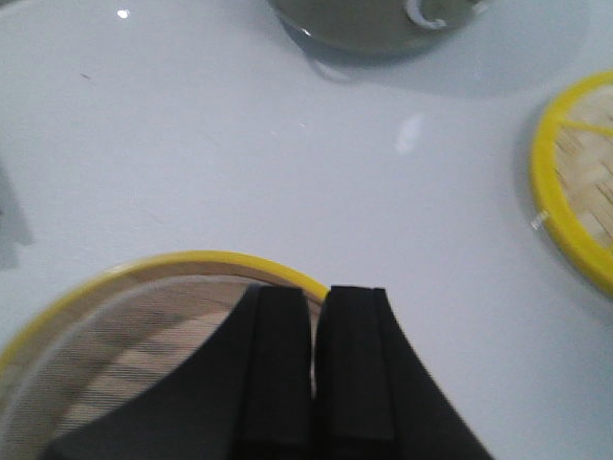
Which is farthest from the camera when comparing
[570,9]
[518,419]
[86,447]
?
[570,9]

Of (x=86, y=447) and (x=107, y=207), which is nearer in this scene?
(x=86, y=447)

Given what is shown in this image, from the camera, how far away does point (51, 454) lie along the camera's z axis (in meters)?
0.06

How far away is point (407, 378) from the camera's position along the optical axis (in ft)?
0.28

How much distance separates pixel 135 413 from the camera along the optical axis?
7.2cm

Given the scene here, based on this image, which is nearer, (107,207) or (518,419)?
(518,419)

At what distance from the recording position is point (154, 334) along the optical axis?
281 millimetres

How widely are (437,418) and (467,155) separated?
39.6 centimetres

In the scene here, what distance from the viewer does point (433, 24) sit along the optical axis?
17.13 inches

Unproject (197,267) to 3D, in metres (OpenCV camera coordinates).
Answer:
(-0.057, 0.020, 0.271)

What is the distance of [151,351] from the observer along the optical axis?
281 mm

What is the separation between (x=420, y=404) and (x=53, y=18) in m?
0.59

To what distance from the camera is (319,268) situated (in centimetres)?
40.3

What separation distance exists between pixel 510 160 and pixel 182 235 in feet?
0.93

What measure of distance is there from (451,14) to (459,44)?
7.5cm

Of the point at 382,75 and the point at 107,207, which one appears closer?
the point at 107,207

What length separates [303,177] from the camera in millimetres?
439

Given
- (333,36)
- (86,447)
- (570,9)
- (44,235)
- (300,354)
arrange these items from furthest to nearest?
(570,9)
(333,36)
(44,235)
(300,354)
(86,447)

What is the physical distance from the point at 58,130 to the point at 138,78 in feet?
0.29

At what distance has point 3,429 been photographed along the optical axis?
23.2 cm

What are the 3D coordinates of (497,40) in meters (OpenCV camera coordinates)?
(0.189, -0.188, 0.501)

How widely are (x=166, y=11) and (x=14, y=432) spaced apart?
17.20 inches

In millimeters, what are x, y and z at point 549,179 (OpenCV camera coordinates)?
(192, -40, 404)
